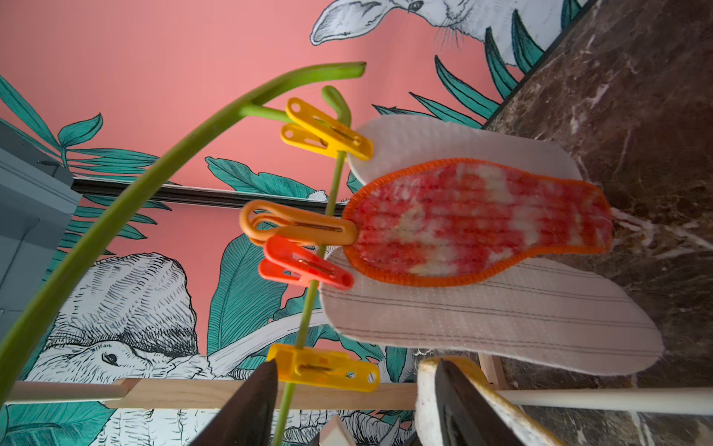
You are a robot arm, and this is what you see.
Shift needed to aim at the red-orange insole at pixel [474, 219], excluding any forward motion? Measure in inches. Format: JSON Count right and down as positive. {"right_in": 3.0, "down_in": -0.9}
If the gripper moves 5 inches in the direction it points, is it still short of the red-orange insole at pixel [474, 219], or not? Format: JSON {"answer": false}
